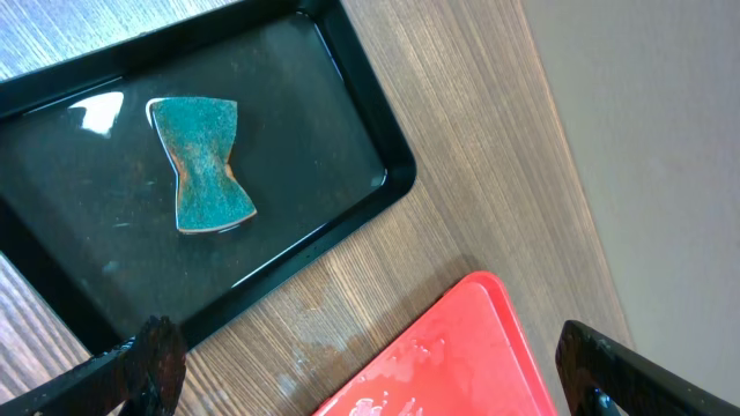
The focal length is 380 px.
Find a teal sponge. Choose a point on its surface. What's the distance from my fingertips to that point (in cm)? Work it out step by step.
Where the fingertips would meet: pixel (366, 342), depth ≈ 9.5 cm
Teal sponge: pixel (207, 179), depth ≈ 25.7 cm
Forward = object depth - fingertip depth = 25.7 - 9.5 = 16.2 cm
Right of the fingertips ≈ -11.1 cm
Down from the fingertips ≈ -5.4 cm
Straight-line distance = sqrt(forward^2 + right^2 + down^2) = sqrt(16.2^2 + (-11.1)^2 + (-5.4)^2) = 20.4 cm
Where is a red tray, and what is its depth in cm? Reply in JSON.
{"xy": [464, 358], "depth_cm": 42.1}
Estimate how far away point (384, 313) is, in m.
0.37
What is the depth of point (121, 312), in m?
0.26
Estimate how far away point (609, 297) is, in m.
0.57
